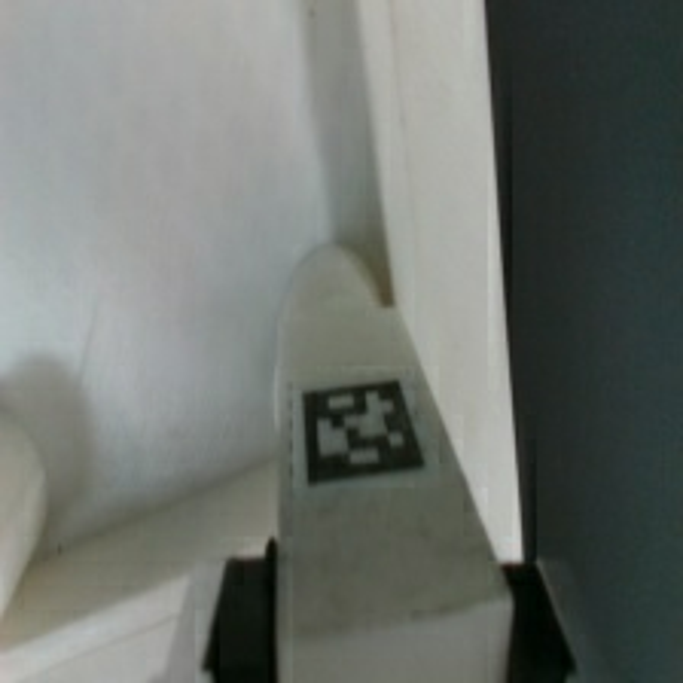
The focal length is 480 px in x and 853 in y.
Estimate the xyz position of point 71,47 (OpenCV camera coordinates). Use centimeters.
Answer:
(-7.6, -4.5, 13.3)

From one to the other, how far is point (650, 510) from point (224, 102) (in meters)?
0.17

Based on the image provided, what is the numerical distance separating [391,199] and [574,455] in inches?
3.73

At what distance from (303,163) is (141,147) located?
0.152 feet

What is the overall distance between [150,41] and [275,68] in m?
0.03

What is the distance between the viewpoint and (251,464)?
16.1 cm

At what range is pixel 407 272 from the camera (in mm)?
122

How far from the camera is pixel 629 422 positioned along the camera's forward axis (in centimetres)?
16.7

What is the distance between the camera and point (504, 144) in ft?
0.47

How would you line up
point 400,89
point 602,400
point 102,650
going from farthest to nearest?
1. point 602,400
2. point 102,650
3. point 400,89

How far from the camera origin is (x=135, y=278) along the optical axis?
0.15 metres

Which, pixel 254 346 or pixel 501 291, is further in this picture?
pixel 254 346

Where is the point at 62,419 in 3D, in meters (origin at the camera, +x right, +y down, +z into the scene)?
(-0.091, 0.015, 0.156)

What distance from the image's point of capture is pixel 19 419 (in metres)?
0.15

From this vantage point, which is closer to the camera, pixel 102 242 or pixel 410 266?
pixel 410 266

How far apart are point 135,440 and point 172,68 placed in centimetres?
6.8

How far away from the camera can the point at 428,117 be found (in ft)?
0.38

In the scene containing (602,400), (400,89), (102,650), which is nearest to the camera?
(400,89)

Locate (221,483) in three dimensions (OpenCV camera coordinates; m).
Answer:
(-0.042, 0.028, 0.162)

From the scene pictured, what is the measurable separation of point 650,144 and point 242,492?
0.14 meters

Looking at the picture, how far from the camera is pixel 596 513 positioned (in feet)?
0.57

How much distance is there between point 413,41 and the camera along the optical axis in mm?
111

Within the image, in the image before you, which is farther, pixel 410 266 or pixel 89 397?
pixel 89 397
